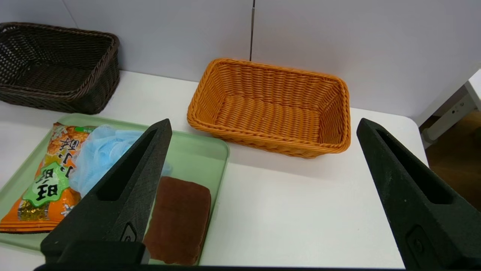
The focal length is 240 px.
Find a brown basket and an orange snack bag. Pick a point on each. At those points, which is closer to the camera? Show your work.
Brown basket: pixel (59, 62), depth ≈ 62.4 cm
Orange snack bag: pixel (44, 205), depth ≈ 38.3 cm
Compare the depths: 38.3 < 62.4
Closer to the camera: orange snack bag
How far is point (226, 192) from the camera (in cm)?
45.2
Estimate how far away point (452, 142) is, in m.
1.44
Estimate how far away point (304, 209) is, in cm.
43.7
